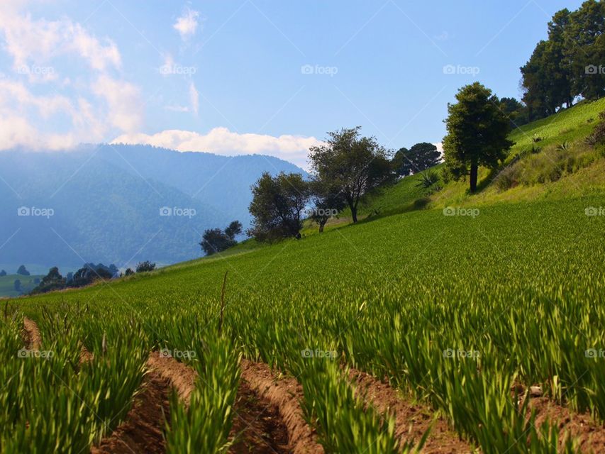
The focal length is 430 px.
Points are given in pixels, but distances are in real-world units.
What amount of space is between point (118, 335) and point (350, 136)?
6645 cm

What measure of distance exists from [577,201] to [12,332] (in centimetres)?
3518

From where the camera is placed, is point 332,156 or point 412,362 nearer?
point 412,362

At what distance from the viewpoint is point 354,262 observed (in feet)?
85.8

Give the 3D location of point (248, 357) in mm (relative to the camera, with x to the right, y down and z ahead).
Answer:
(-904, 2197, 7285)

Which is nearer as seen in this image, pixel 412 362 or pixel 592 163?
pixel 412 362

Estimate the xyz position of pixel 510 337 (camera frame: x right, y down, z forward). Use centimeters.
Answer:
(254, 135, 527)

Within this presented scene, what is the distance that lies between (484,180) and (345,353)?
53.9m

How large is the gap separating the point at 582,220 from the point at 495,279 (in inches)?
659

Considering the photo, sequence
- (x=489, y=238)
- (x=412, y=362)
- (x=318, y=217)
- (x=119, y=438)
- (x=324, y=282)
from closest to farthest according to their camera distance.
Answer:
(x=119, y=438)
(x=412, y=362)
(x=324, y=282)
(x=489, y=238)
(x=318, y=217)

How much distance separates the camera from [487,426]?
294 cm

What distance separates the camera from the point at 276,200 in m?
74.7

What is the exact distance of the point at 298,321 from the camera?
747 centimetres

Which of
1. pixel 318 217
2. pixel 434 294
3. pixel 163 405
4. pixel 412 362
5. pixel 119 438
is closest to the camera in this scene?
pixel 119 438

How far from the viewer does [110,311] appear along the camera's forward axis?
45.3 ft

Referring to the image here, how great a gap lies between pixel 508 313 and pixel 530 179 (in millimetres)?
42300

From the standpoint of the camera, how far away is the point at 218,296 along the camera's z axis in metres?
18.2

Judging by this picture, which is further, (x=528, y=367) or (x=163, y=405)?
(x=163, y=405)

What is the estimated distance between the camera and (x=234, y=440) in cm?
353

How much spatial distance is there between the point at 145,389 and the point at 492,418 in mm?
3741

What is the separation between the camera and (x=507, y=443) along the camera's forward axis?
9.29 feet

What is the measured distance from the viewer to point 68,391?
3638 mm

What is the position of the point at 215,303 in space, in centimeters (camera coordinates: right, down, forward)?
(-253, 225, 1272)
